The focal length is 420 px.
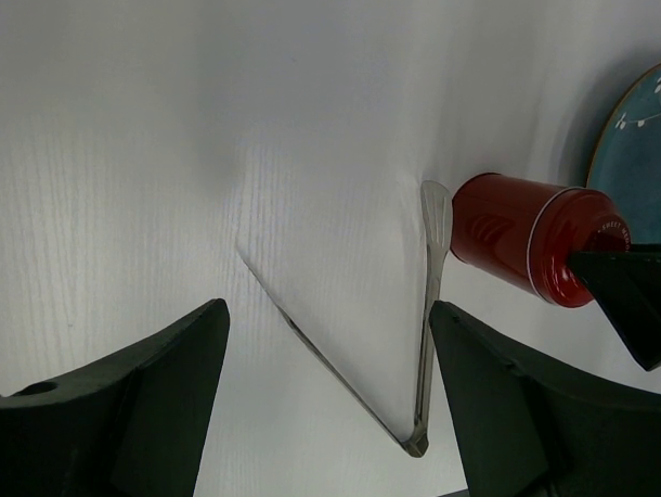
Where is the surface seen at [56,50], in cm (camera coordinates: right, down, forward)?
(-15.5, -11.2, 24.1)

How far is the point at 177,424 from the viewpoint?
0.329 ft

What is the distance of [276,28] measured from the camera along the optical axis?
10.99 inches

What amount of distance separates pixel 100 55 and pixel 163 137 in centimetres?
5.5

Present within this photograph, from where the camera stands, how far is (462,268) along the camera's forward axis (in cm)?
39.4

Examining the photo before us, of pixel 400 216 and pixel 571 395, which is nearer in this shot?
pixel 571 395

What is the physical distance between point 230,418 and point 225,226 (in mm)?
163

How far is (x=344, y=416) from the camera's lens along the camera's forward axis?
15.38 inches

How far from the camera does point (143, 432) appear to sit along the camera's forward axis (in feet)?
0.273

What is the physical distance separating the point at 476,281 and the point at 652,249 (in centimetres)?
14.8

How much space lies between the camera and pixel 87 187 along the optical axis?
0.868 ft

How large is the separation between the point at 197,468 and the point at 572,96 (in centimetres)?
42.5

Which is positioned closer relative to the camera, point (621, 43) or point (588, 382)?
point (588, 382)

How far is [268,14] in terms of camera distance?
0.275 metres

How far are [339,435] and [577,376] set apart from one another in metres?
0.351

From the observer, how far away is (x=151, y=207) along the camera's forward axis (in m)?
0.281

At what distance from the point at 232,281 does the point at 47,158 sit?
0.139 m

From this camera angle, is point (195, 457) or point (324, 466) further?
point (324, 466)

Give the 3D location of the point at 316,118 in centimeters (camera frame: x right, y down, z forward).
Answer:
(-1.0, -9.3, 30.5)

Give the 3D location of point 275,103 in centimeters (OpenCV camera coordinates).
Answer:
(-3.8, -9.9, 29.2)

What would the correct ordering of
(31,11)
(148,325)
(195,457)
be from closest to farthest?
(195,457), (31,11), (148,325)

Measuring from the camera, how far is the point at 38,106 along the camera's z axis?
245mm

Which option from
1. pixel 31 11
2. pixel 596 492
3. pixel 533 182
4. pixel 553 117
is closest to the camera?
pixel 596 492
